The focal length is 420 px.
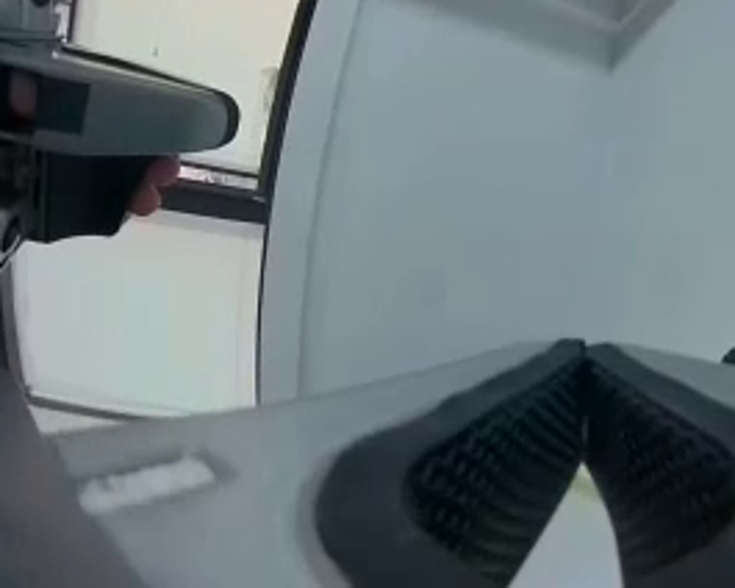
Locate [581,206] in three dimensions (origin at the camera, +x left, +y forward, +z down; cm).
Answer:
(-74.8, 137.0, -28.7)

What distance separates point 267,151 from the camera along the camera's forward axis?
1.454m

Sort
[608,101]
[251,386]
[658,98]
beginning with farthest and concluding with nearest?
1. [251,386]
2. [608,101]
3. [658,98]

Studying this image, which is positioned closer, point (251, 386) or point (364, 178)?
point (364, 178)

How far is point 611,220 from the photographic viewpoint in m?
1.253

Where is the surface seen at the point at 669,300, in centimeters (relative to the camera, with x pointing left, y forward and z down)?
(-83.3, 102.4, 7.6)

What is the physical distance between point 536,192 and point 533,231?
139mm

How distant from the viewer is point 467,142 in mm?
1262

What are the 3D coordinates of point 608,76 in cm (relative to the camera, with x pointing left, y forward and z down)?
(-83.5, 120.8, -77.4)

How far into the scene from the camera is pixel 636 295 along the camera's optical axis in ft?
3.798

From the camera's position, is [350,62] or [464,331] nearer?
[350,62]

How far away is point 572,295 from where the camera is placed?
57.93 inches

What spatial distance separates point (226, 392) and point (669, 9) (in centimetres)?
215.7

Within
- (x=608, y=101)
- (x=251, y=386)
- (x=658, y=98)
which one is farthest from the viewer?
(x=251, y=386)

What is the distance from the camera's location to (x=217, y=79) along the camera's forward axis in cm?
154.4

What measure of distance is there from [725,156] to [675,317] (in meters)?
0.496

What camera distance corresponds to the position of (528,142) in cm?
127.4

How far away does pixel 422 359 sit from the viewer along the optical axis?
149.0 centimetres

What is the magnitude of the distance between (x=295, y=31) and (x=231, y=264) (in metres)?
0.835

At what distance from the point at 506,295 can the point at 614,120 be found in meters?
0.745

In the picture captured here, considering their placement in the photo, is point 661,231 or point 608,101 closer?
point 661,231

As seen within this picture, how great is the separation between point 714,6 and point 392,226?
122.4 cm

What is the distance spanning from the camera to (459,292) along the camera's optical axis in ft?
4.676
